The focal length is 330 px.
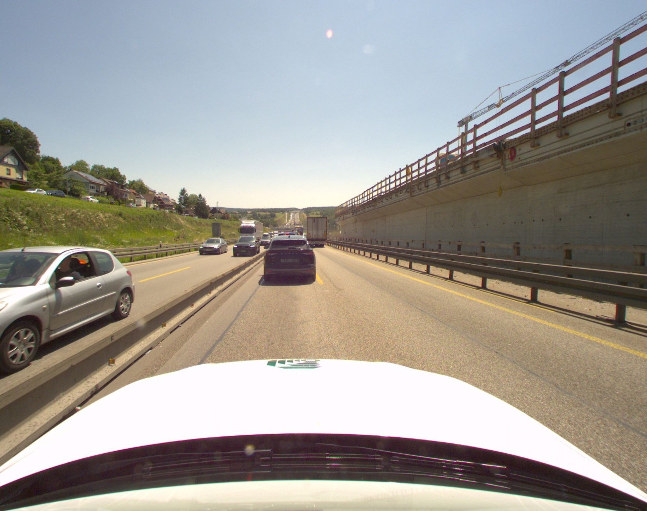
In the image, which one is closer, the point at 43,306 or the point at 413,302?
the point at 43,306

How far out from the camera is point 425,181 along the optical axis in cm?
2052

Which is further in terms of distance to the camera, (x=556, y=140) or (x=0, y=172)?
(x=0, y=172)

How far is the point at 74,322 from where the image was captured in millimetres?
4526

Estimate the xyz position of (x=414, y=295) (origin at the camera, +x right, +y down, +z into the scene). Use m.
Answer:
(2.26, 0.99, 8.69)

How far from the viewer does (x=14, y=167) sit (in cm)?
5893

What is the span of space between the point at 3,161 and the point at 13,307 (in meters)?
80.1

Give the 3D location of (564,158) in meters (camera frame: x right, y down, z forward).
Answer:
(7.38, -3.01, 10.81)

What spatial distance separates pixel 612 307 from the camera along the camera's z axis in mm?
7664

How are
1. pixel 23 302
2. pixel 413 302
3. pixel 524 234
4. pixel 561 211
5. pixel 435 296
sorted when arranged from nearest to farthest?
pixel 23 302, pixel 413 302, pixel 435 296, pixel 561 211, pixel 524 234

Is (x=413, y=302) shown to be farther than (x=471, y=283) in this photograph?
No

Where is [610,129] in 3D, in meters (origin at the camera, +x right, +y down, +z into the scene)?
(7.45, -3.30, 9.23)

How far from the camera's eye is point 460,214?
19.2 metres

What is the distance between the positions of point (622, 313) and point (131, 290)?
31.6 feet

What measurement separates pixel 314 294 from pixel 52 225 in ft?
116

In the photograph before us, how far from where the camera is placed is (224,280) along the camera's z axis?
979 cm

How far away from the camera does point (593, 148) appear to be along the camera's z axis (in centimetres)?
979

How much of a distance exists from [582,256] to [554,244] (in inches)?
68.0

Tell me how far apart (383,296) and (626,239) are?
7.20 meters

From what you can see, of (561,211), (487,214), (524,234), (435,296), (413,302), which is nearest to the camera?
(413,302)

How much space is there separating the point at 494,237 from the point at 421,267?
3526 mm

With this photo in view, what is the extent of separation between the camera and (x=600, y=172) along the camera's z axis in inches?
422

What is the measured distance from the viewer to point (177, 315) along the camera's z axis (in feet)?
18.4
